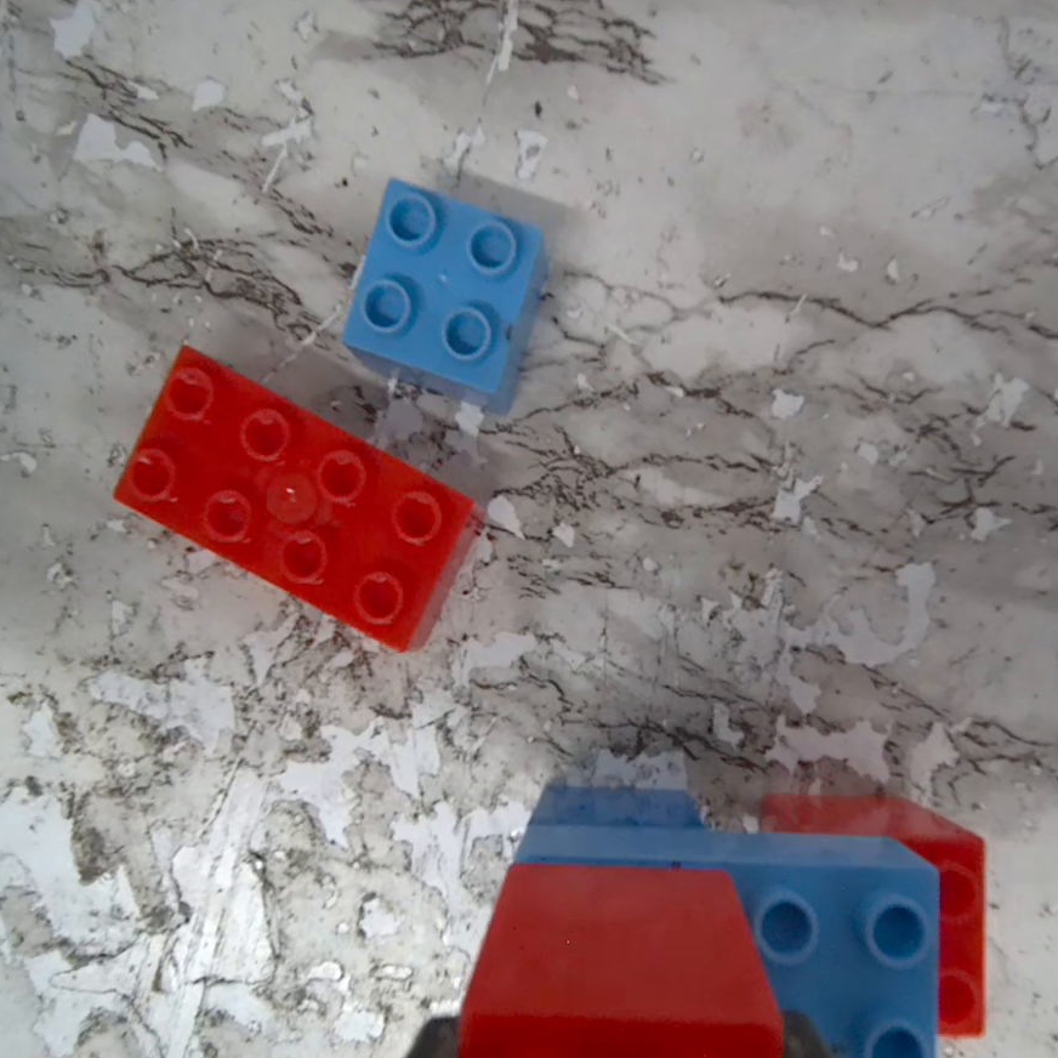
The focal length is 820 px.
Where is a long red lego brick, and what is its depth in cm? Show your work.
Pixel: (251, 476)
Edge pixels: (147, 421), (450, 583)
Size in the image = sqrt((450 - 147)**2 + (583 - 421)**2) = 344 px
True size ~ 6.6 cm
Distance from the camera = focal length * true size / size in the image = 820 * 6.6 / 344 = 15.7 cm
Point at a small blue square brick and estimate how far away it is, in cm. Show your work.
Pixel: (454, 273)
Edge pixels: (363, 268), (531, 323)
Size in the image = sqrt((531 - 363)**2 + (323 - 268)**2) = 177 px
True size ~ 3.4 cm
Distance from the camera = focal length * true size / size in the image = 820 * 3.4 / 177 = 15.8 cm
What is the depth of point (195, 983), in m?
0.18
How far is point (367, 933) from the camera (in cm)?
17.9
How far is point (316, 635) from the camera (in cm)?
17.9
